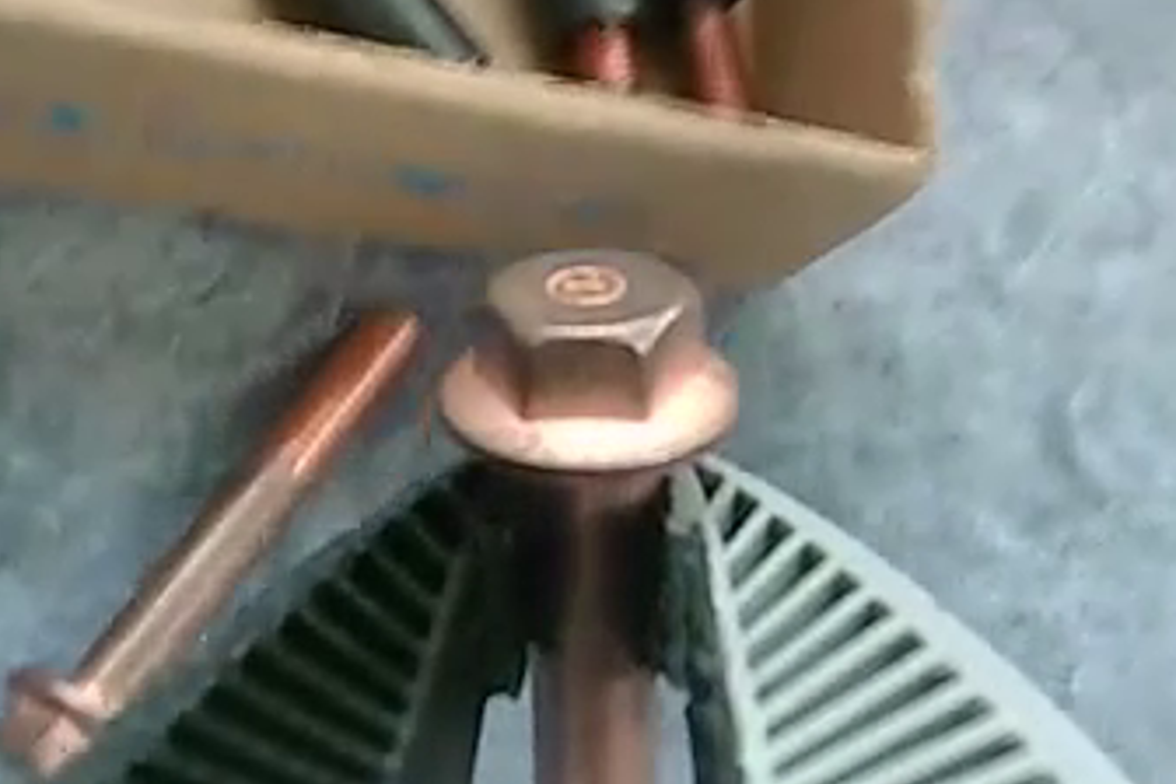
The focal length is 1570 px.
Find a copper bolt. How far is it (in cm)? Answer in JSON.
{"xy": [61, 712], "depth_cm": 18.2}
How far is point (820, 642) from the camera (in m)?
0.104
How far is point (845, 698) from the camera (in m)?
0.099
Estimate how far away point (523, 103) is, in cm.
18.7
